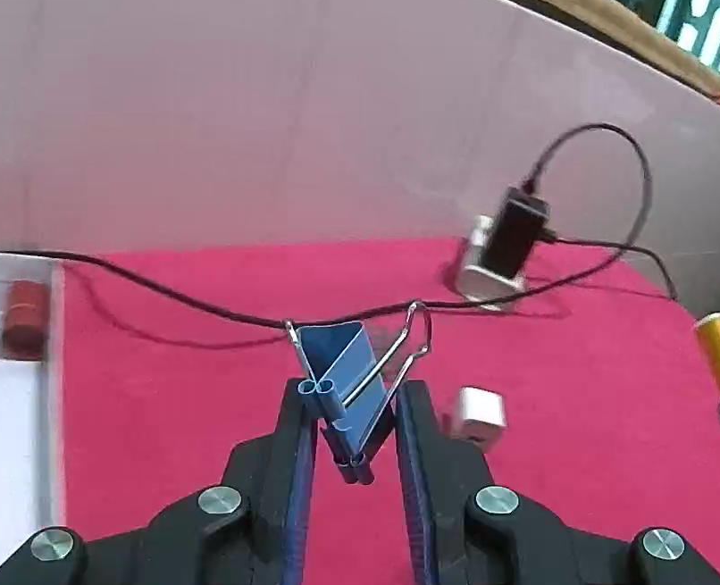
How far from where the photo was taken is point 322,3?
0.352 m

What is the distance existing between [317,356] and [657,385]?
42.7cm

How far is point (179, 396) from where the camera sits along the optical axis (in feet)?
0.969

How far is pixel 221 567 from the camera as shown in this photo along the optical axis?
70 millimetres

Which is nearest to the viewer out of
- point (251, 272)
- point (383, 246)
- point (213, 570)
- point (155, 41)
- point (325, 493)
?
point (213, 570)

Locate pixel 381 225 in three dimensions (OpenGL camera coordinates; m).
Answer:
(0.020, 0.062, -0.507)

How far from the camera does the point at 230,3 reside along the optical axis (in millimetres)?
320

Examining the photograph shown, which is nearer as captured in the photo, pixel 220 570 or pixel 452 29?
pixel 220 570

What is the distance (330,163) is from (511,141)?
0.667ft

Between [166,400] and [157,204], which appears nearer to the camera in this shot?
[166,400]

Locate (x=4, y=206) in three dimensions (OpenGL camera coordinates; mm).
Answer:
(-244, 56, -318)

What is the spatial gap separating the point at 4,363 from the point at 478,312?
360 mm

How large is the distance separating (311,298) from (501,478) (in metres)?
0.190

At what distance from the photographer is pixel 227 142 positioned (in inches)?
15.01

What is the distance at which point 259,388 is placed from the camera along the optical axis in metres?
0.319

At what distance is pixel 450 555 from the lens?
0.071 m

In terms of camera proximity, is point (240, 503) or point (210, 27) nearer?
point (240, 503)

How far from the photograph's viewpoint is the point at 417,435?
9.9 cm

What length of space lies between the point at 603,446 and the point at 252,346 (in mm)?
255

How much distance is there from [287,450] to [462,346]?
0.332 metres

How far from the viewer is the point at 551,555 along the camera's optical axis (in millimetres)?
66

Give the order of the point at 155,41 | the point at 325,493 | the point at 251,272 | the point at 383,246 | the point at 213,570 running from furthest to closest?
the point at 383,246 → the point at 251,272 → the point at 155,41 → the point at 325,493 → the point at 213,570

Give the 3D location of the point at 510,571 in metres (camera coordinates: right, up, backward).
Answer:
(0.020, -0.037, -0.065)
